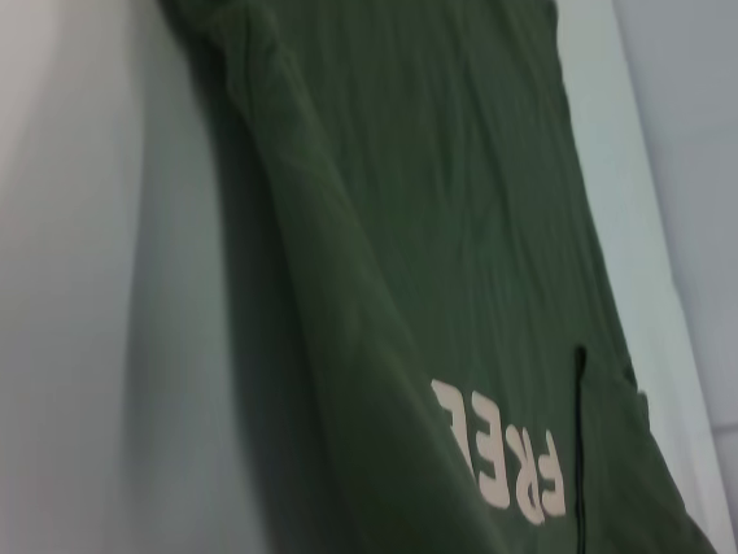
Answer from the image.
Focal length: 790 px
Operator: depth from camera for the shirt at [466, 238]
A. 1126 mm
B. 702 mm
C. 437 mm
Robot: C.
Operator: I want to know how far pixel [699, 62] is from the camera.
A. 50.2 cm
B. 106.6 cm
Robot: B.
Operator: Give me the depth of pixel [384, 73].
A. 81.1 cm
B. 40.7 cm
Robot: B.
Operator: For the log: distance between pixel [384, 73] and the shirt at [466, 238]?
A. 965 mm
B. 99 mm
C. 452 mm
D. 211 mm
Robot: B.
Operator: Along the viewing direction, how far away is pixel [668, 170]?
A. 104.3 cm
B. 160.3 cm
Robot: A.
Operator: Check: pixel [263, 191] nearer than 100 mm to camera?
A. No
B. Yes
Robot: A.
